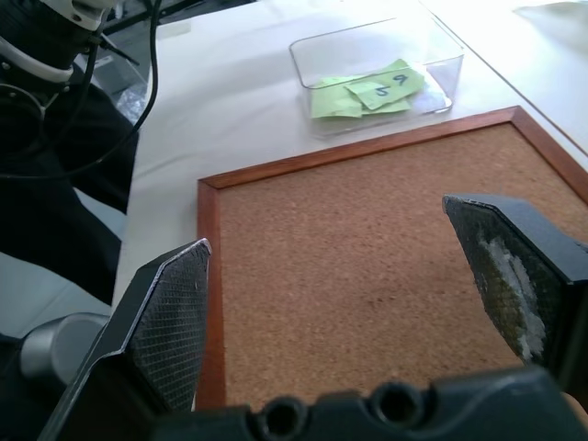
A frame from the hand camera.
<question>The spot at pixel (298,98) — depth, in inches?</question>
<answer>Roughly 16.0 in.</answer>
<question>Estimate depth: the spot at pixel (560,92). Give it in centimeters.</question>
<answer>Approximately 35.5 cm.</answer>
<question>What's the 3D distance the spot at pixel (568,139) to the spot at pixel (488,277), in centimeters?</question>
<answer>The distance is about 31.6 cm.</answer>
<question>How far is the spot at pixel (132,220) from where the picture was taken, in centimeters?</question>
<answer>31.9 cm from the camera.</answer>
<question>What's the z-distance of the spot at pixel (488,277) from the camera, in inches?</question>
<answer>Approximately 3.2 in.</answer>
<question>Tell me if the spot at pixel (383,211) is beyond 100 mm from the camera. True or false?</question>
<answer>true</answer>
